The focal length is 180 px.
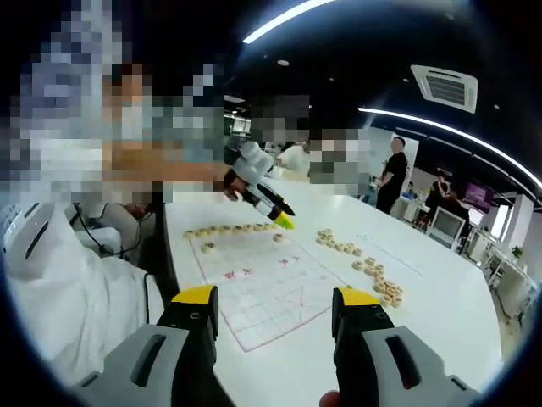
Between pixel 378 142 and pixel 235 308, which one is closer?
pixel 235 308

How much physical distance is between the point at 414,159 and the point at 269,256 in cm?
446.8

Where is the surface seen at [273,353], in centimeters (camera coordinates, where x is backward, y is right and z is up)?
(-16.7, -0.3, -18.7)

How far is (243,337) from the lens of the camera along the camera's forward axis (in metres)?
0.182

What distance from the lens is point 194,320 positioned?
0.065 meters

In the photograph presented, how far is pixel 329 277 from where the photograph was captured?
340 mm

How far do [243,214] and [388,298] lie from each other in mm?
456

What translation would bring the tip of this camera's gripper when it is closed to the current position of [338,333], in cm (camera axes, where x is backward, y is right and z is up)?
(5.6, 2.2, -1.3)

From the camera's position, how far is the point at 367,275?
1.203ft

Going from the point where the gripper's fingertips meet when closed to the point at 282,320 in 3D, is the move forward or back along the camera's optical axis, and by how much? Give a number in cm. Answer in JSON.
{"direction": "forward", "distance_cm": 9.6}

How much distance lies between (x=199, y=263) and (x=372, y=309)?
29.8 cm

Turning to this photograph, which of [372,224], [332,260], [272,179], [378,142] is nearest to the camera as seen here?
[332,260]

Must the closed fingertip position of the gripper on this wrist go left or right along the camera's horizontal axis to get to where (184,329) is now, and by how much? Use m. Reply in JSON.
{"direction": "left", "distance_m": 0.051}

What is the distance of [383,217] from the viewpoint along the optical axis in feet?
3.005

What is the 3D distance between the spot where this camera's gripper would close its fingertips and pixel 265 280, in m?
0.193

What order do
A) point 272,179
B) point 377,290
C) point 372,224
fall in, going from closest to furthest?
point 377,290, point 372,224, point 272,179

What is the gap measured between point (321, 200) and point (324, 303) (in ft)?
2.303

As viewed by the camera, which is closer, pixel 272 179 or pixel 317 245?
pixel 317 245

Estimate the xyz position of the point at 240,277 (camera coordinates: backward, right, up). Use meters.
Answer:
(-0.291, -0.061, -0.129)

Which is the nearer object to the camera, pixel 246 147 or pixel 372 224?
pixel 246 147

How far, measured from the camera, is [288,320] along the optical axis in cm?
22.5

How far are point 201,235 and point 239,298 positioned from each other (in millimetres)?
187

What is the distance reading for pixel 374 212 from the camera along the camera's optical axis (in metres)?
0.977

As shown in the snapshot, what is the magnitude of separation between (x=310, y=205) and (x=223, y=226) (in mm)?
466

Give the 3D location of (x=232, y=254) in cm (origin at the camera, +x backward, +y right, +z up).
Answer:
(-34.7, -8.8, -10.3)

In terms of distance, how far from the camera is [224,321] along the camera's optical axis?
19.8 centimetres

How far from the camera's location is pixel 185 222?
1.348 ft
